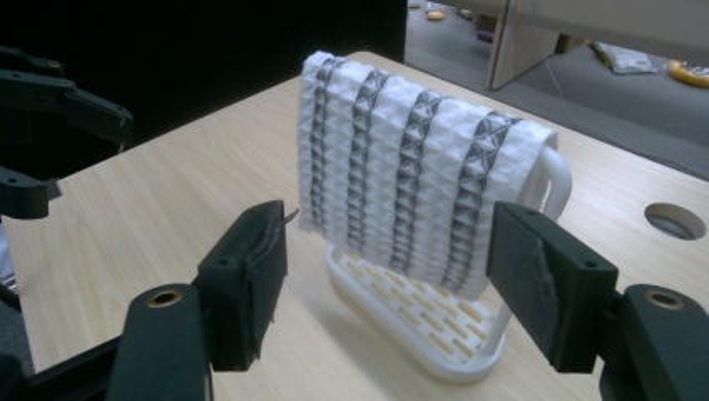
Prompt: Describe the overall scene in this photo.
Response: A white cloth with dark patterned stripes hangs over a white rack on a light wood table, with dark gripper jaws on either side of it. Another dark mechanical arm is at the left edge. Beyond the table there is a grey floor with some scattered items.

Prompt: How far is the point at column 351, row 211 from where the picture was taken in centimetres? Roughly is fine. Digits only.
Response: 23

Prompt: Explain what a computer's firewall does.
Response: A firewall monitors network traffic and blocks connections that its rules don't allow.

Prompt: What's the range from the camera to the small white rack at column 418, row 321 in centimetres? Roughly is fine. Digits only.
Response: 29

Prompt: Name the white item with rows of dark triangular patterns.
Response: A cloth or towel.

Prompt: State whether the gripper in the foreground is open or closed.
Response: It is open.

